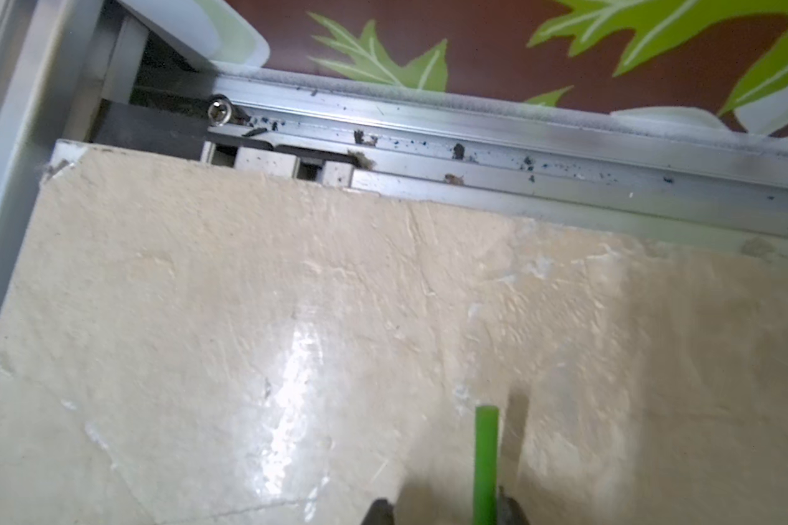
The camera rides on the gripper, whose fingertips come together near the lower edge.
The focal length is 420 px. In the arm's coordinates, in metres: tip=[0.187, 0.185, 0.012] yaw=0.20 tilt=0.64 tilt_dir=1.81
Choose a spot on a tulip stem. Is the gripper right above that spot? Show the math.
Tulip stem: at (484, 468)
Spot straight below the gripper: (449, 514)
Gap right in the picture ≈ 0.008 m
Gap up in the picture ≈ 0.012 m
Picture right, in the arm's axes = (cos(yaw), sin(yaw)) = (cos(0.20), sin(0.20)) = (0.980, 0.199)
Picture up, in the arm's axes = (-sin(yaw), cos(yaw)) = (-0.199, 0.980)
Move = gap right × picture right + gap up × picture up = 0.008 × (0.980, 0.199) + 0.012 × (-0.199, 0.980) = (0.005, 0.013) m
New position = tip + move = (0.187, 0.185) + (0.005, 0.013) = (0.192, 0.198) m
Distance to move = √(0.005² + 0.013²) = 0.014 m
Lined up (within 0.02 m)? 0.014 < 0.02, so yes
